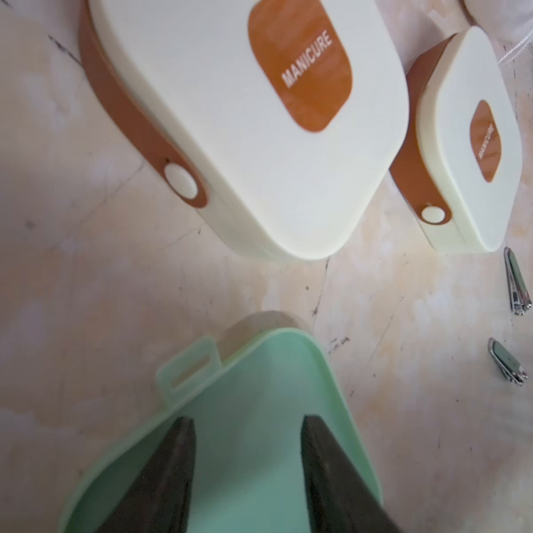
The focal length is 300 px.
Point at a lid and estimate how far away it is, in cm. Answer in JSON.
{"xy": [468, 130], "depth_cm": 16.4}
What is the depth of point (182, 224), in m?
0.101
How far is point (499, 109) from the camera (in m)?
0.189
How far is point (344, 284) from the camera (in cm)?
14.6
